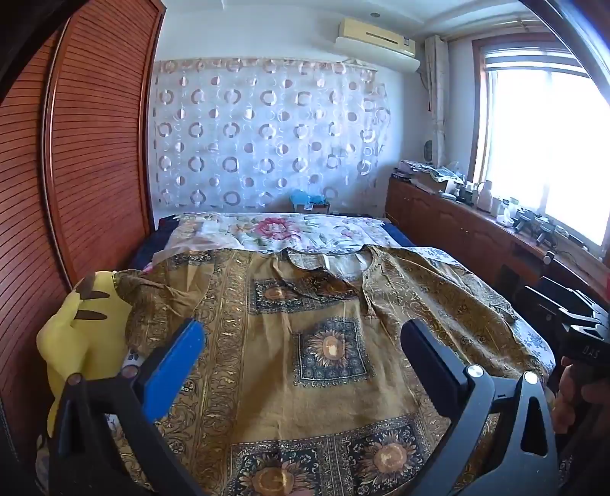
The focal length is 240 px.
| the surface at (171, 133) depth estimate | 1.67 metres. |
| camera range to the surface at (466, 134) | 1.56 metres. |
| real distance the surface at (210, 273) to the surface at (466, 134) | 2.28 metres. |
